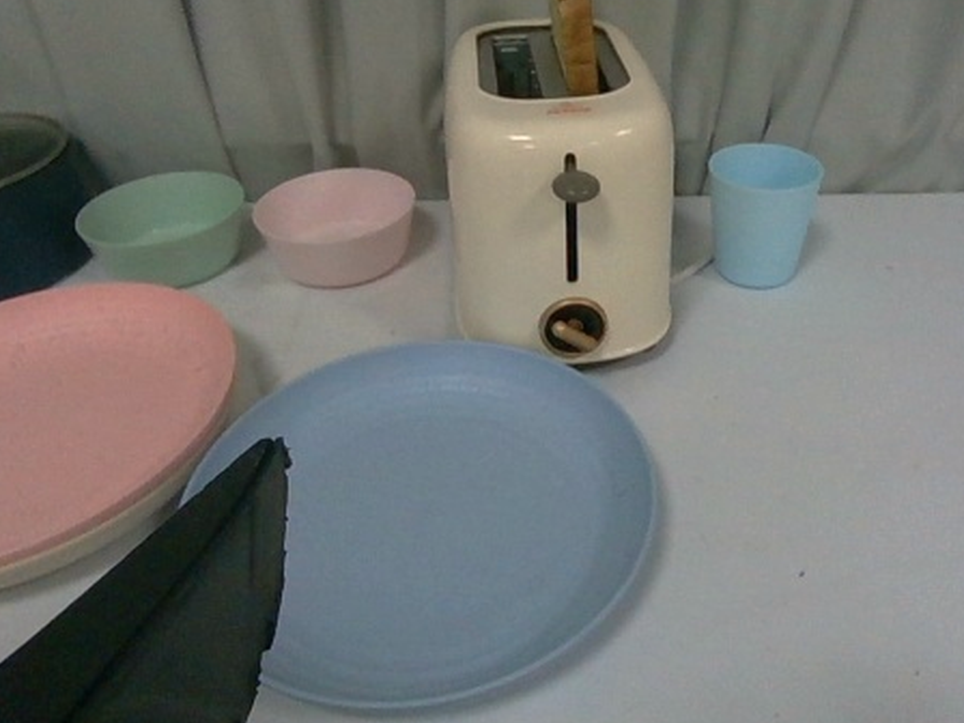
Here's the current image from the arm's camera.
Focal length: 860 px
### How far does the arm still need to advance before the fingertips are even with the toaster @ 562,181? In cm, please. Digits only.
32.4

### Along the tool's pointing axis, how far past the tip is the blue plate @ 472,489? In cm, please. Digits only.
24.2

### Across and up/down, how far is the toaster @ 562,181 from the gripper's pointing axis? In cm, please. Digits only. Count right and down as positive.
[0.6, 12.0]

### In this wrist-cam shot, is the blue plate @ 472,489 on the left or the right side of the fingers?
left

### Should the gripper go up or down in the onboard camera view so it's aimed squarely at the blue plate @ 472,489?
down

